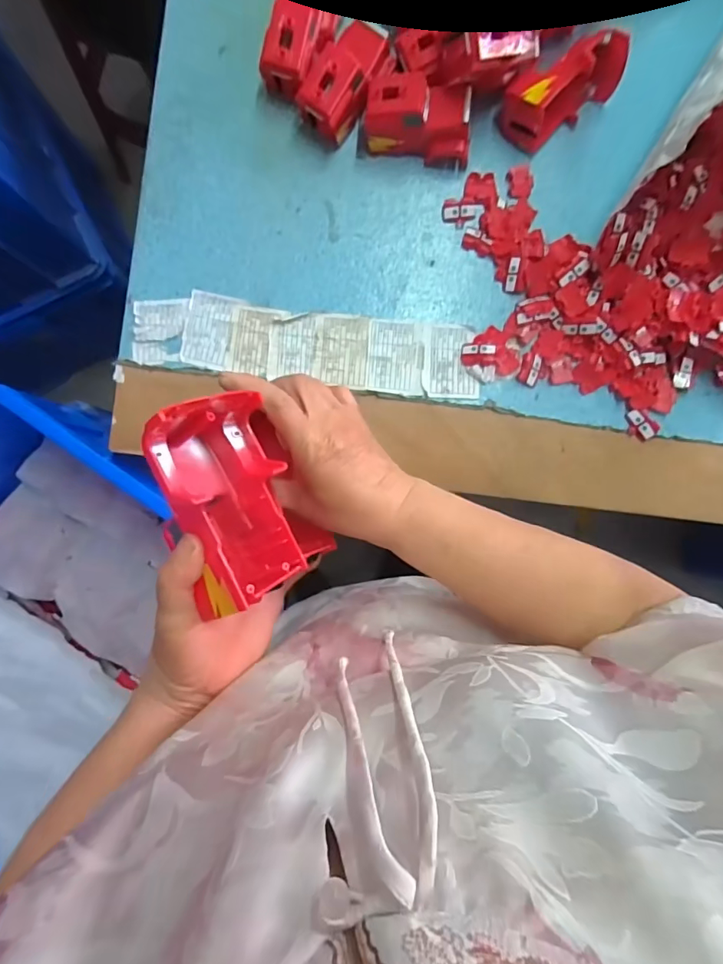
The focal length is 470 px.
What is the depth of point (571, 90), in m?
0.499
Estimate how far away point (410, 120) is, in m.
0.505
